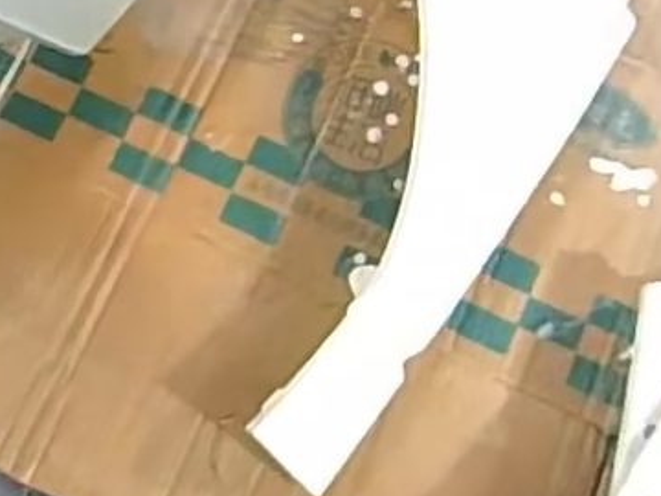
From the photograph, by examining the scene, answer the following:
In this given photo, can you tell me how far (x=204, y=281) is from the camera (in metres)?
0.670

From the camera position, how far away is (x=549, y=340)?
0.704m

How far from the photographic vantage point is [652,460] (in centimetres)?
63.8

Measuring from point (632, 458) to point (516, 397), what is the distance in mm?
78

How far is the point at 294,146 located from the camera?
70.8cm

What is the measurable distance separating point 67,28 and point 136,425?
0.234 m

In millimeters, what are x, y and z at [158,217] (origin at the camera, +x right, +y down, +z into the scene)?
(-107, -19, 676)

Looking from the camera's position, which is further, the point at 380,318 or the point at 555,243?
the point at 555,243

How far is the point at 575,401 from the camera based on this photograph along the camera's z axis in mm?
697

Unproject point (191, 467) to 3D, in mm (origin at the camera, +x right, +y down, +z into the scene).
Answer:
(-81, 127, 639)

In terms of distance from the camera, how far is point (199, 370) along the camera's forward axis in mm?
654

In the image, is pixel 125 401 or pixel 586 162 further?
pixel 586 162

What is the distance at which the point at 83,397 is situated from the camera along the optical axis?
636 mm

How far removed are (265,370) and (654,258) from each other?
25.6 cm

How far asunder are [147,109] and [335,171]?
0.127 m

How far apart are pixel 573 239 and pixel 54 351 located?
331 mm

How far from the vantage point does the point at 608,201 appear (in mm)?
732

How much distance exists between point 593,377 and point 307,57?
26.6 cm

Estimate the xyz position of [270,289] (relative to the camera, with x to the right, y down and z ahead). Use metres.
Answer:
(-0.037, 0.025, 0.678)

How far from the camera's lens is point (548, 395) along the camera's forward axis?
695 mm
